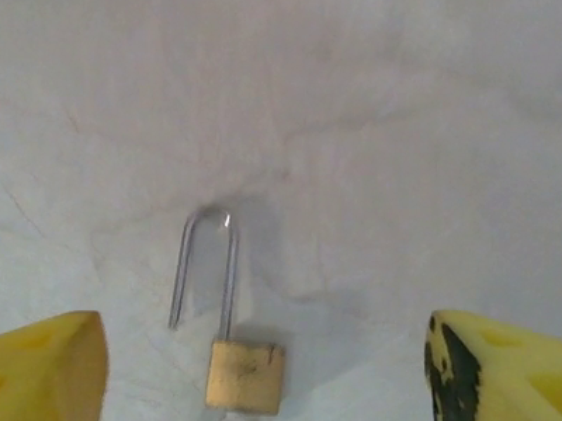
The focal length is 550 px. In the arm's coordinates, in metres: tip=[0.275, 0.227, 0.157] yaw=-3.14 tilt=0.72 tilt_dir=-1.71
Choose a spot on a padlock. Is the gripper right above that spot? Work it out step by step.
Padlock: at (245, 376)
Spot straight below the gripper: (222, 301)
Error right in the image ≈ 0.008 m
Error up in the image ≈ -0.028 m
Image right, in the arm's axes = (cos(yaw), sin(yaw)) = (cos(-3.14), sin(-3.14)) = (-1.000, -0.002)
Image up, in the arm's axes = (-sin(yaw), cos(yaw)) = (0.002, -1.000)
Move = error right * image right + error up * image up = 0.008 * (-1.000, -0.002) + (-0.028) * (0.002, -1.000) = (-0.008, 0.028) m
Target = tip + move = (0.275, 0.227) + (-0.008, 0.028) = (0.267, 0.255) m
Distance to move = sqrt((-0.008)^2 + 0.028^2) = 0.029 m
Lined up (within 0.02 m)? 0.029 >= 0.02, so no
